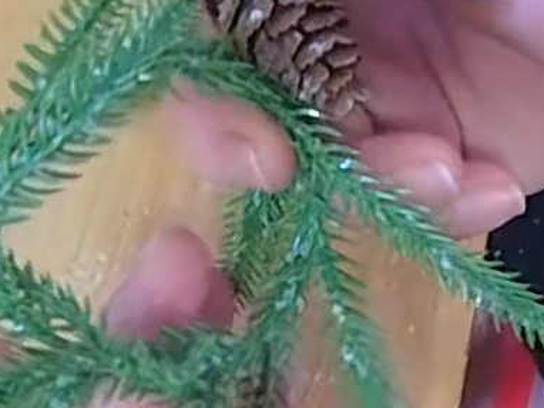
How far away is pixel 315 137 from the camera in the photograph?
14.5 cm

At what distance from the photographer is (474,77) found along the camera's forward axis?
18.3cm

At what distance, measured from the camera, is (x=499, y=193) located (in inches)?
6.09

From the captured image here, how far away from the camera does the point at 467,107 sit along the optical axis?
0.606ft

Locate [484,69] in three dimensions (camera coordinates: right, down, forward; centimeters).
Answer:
(4.9, -3.1, 18.2)

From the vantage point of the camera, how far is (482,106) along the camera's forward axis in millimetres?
184

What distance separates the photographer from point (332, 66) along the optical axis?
13.6 cm

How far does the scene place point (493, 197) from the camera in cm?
15.5

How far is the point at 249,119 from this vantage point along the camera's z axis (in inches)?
5.71

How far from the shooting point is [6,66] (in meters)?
0.289
